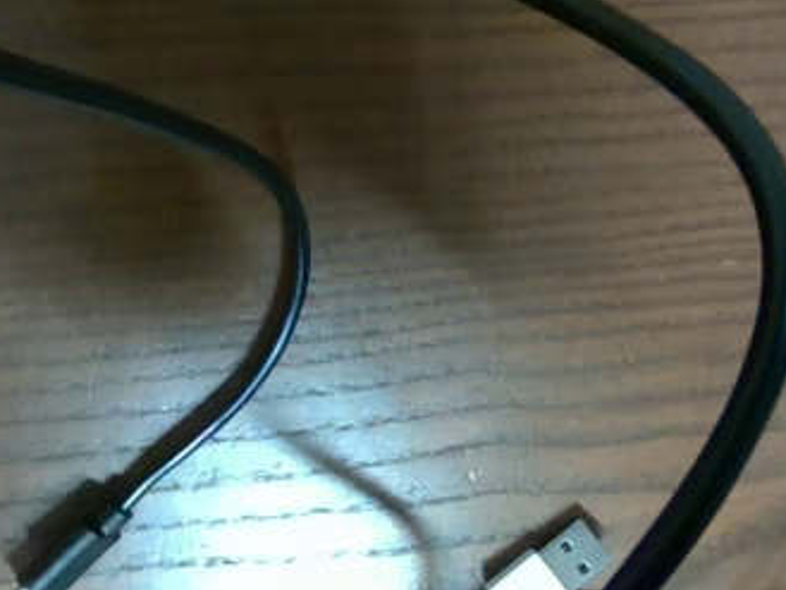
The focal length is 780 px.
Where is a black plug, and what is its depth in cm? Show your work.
Location: (75, 531)
Endpoints: (33, 525), (82, 574)
Size in pixels = √((82 - 33)² + (574 - 525)²) = 69 px
Physical size ≈ 1.3 cm
Distance = focal length × physical size / size in pixels = 780 × 1.3 / 69 = 14.7 cm
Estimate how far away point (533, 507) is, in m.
0.17
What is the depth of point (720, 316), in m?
0.16
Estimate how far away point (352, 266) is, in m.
0.14
